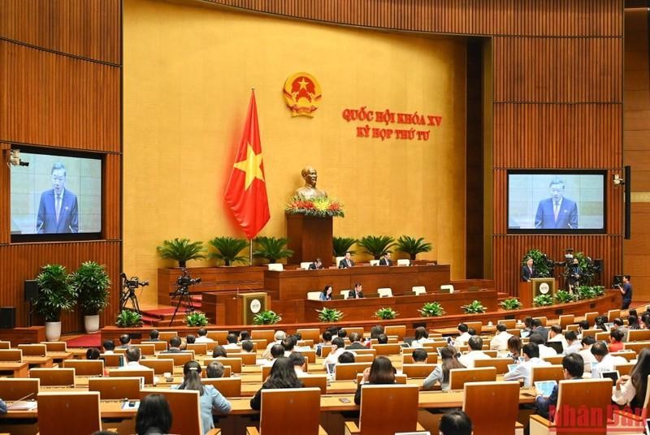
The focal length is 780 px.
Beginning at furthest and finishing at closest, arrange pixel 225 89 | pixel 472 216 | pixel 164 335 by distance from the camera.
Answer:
pixel 472 216, pixel 225 89, pixel 164 335

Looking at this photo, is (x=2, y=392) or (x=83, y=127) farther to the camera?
(x=83, y=127)

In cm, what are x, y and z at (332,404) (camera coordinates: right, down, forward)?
(5, 129, 536)

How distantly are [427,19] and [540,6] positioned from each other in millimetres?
2972

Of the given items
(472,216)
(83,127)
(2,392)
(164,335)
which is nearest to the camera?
(2,392)

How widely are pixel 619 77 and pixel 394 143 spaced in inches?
235

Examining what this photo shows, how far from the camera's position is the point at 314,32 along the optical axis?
19141 millimetres

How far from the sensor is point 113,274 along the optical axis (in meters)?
15.2

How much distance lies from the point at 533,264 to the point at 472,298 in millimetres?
3677

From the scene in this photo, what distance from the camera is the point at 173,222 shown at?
1716 cm

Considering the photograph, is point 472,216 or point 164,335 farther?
point 472,216

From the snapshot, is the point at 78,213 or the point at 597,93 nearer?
the point at 78,213

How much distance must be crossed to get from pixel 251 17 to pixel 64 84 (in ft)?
18.4

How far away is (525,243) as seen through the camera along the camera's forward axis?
64.8 ft

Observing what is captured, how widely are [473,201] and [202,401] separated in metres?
16.8

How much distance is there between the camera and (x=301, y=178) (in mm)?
19000

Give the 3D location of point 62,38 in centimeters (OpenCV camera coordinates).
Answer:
(-478, -326, 1411)

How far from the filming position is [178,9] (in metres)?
17.3

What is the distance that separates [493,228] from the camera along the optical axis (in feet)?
64.7

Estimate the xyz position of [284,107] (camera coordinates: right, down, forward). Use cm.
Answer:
(-97, -267, 1881)

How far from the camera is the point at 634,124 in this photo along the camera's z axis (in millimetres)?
21719

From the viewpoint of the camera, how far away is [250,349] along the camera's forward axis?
29.5 ft

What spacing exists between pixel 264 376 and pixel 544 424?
2.68 meters
